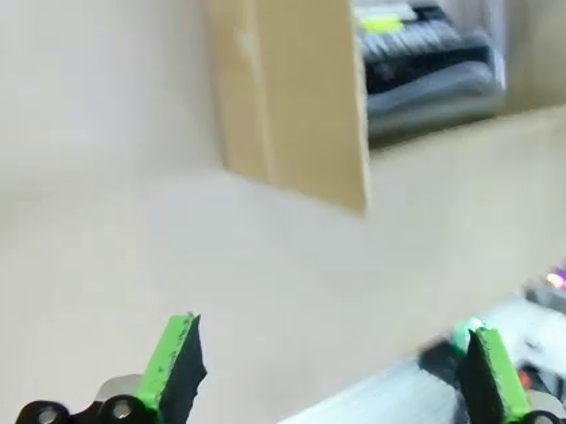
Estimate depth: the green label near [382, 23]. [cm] 51 centimeters.
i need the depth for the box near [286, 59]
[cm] 33 centimeters.
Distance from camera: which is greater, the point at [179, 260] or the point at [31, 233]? The point at [179, 260].
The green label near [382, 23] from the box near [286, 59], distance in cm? 23 centimeters.
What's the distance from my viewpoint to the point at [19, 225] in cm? 40 centimeters.
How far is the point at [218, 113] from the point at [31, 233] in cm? 21 centimeters.
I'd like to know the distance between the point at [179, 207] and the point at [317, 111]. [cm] 21 centimeters.
